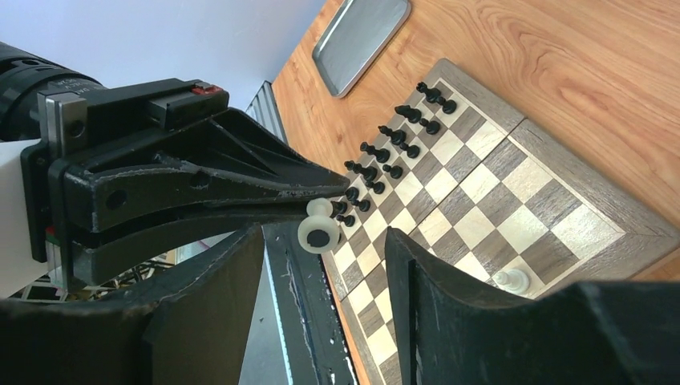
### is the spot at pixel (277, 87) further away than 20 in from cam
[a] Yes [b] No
a

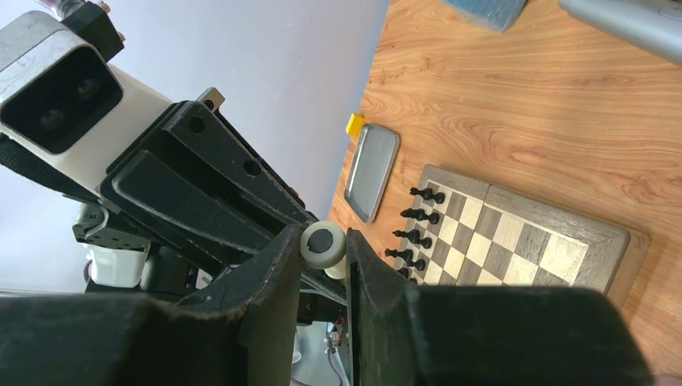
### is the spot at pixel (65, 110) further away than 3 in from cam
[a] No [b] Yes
b

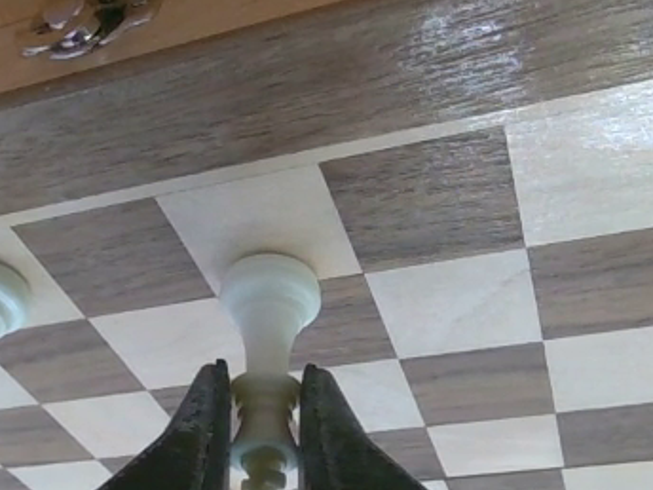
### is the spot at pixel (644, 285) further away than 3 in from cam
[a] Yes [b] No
a

